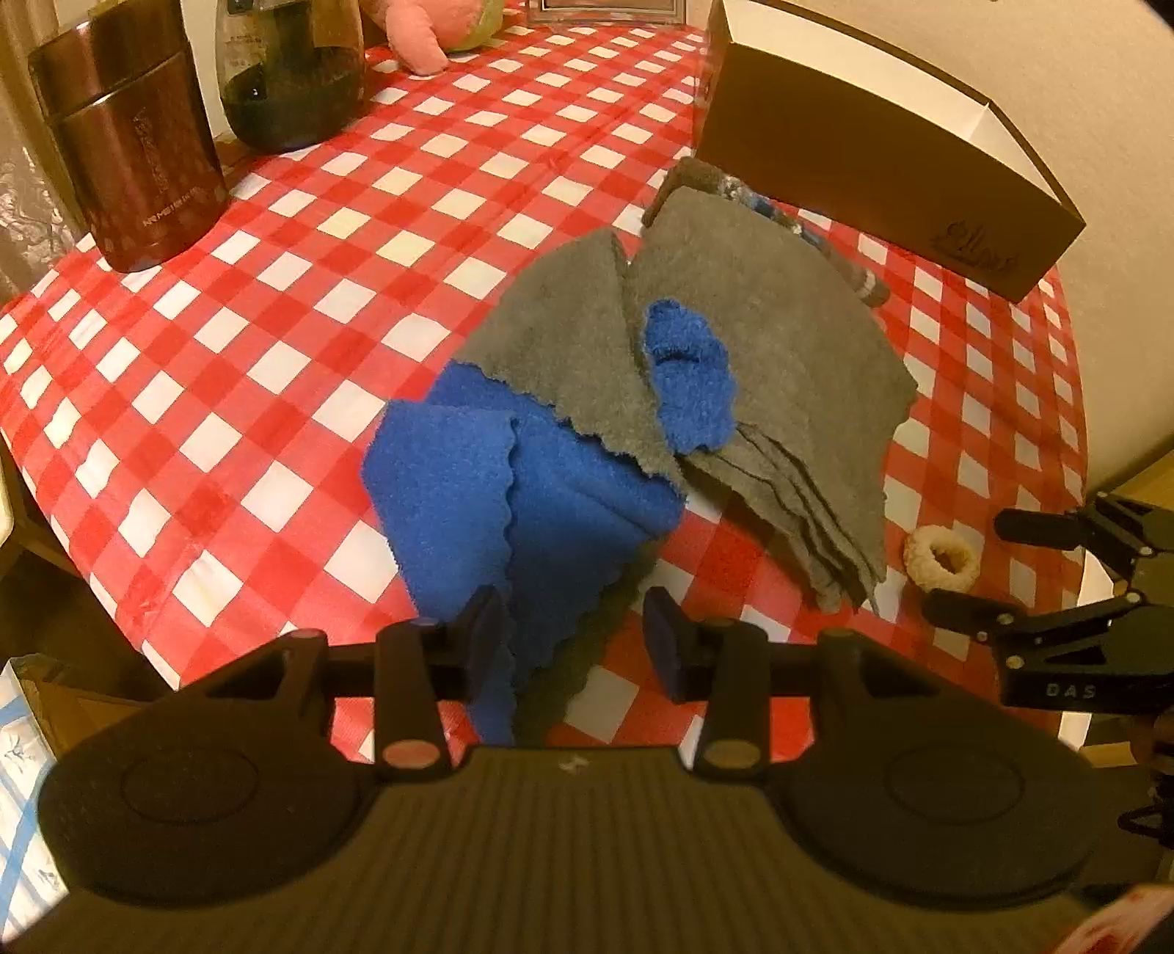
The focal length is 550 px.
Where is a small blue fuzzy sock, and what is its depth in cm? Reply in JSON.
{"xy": [690, 382], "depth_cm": 19.6}
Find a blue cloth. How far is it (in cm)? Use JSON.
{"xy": [513, 492], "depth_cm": 21.4}
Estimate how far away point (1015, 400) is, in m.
0.31
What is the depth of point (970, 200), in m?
0.30
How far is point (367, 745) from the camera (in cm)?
17.8
